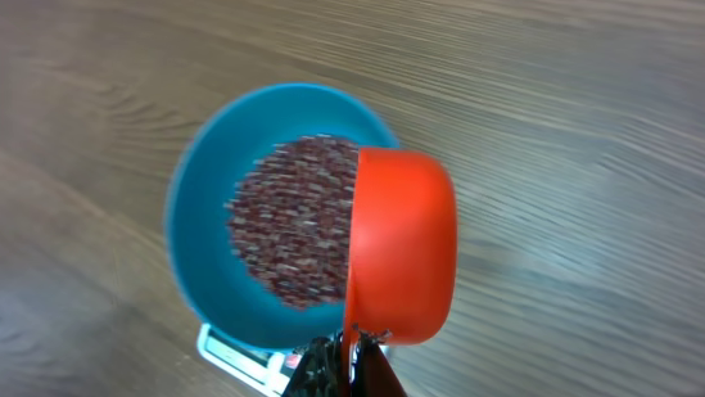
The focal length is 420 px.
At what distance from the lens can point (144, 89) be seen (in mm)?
447

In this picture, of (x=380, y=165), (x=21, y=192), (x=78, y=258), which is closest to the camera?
(x=380, y=165)

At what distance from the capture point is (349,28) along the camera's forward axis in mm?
382

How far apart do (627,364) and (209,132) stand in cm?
31.8

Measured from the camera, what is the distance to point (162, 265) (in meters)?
0.399

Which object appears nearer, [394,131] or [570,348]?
[570,348]

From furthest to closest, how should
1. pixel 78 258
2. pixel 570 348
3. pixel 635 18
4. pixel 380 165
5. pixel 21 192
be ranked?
pixel 21 192 > pixel 78 258 > pixel 635 18 > pixel 570 348 > pixel 380 165

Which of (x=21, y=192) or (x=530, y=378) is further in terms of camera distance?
(x=21, y=192)

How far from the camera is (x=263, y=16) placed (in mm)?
415

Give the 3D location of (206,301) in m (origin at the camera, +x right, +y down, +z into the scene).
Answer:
(-0.095, 0.067, 0.270)

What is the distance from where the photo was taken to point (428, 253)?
0.110 m

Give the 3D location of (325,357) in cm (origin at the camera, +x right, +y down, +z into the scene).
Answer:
(-0.5, 3.1, 8.0)

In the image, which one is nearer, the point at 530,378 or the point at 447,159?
the point at 530,378

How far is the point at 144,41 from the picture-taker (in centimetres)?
46.0

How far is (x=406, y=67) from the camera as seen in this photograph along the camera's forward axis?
0.357 metres

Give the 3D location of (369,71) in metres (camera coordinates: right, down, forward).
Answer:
(0.015, -0.111, 0.368)

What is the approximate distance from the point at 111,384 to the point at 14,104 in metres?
0.365

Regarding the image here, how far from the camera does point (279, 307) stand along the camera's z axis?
0.294m

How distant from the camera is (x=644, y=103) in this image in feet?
0.968

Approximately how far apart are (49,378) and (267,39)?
0.408 m

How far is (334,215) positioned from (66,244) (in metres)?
0.333

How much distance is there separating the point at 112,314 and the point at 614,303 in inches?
17.20

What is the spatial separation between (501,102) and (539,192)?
0.077m
